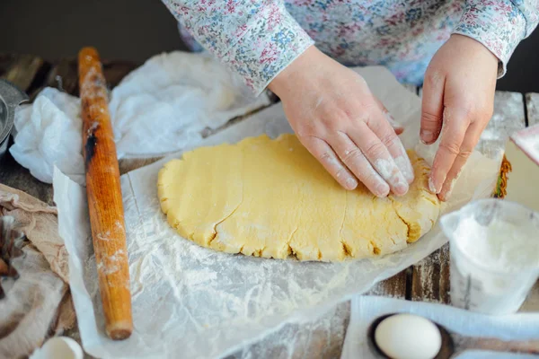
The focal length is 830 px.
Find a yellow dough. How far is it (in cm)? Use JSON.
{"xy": [287, 205], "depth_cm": 85.3}
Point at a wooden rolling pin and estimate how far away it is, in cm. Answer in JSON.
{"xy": [105, 198], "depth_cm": 85.3}
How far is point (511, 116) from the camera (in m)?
0.975
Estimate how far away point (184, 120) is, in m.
0.994
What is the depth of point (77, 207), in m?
0.868
